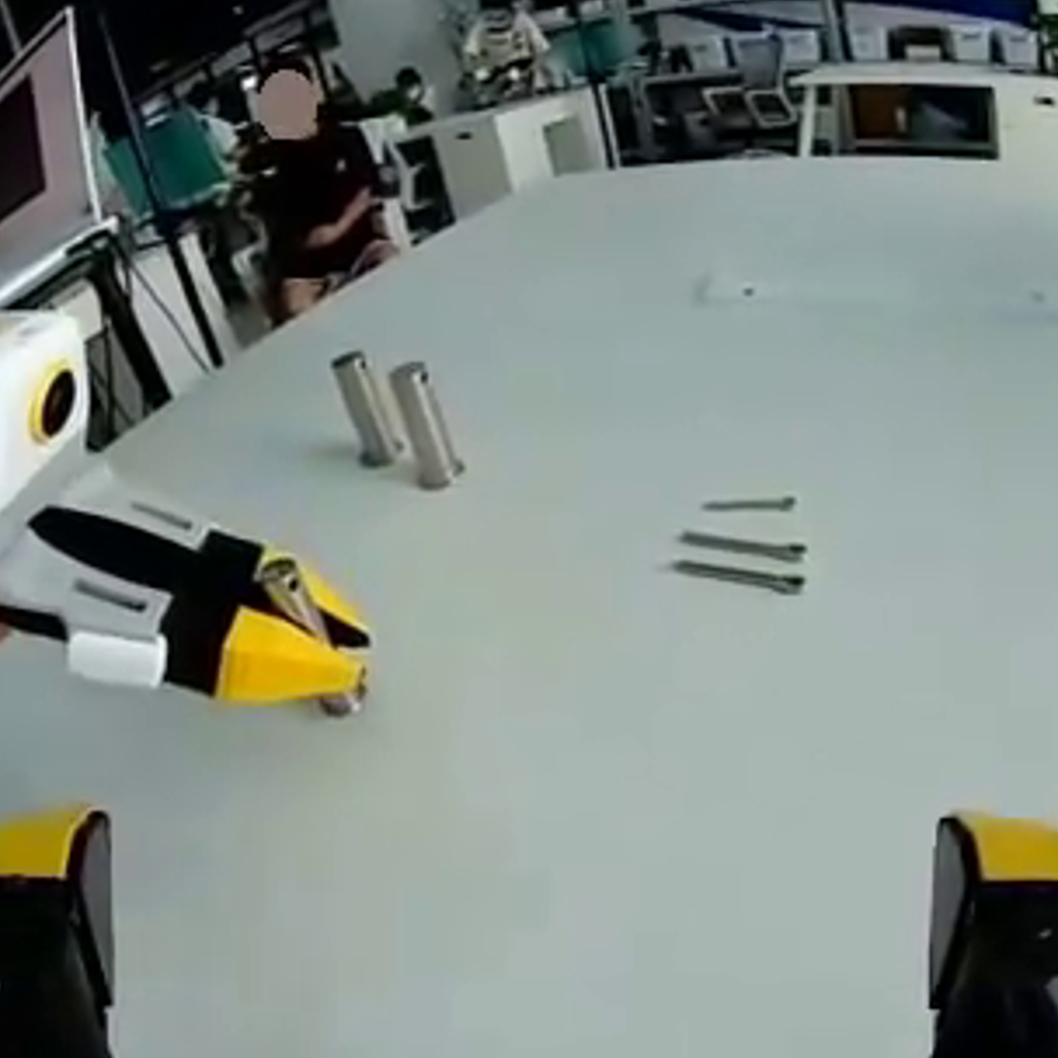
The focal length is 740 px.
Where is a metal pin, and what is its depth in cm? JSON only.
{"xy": [412, 381], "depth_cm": 35.5}
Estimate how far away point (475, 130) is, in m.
3.318
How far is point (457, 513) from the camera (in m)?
0.360
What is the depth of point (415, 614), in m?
0.304
